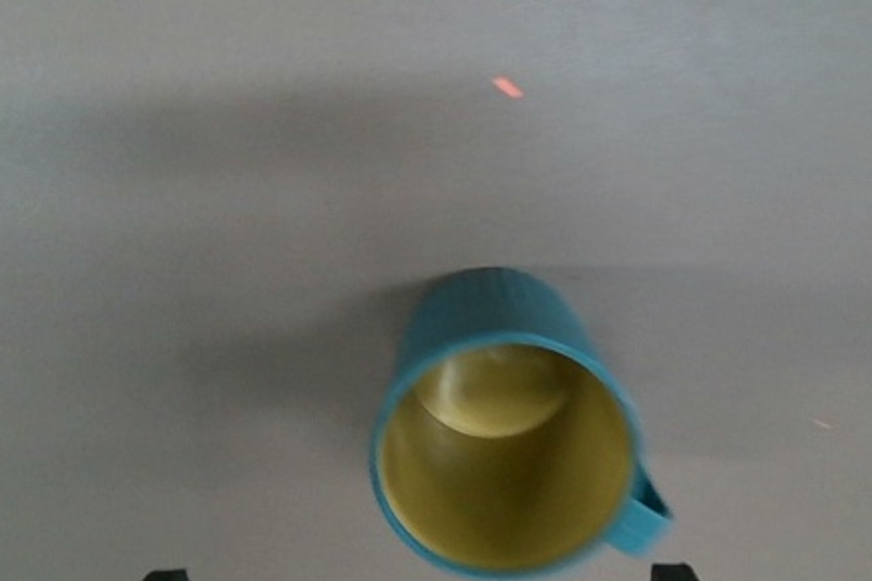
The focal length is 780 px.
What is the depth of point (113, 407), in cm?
33.4
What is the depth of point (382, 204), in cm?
31.2
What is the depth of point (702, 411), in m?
0.336
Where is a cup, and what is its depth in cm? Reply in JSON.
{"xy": [505, 445], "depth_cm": 33.3}
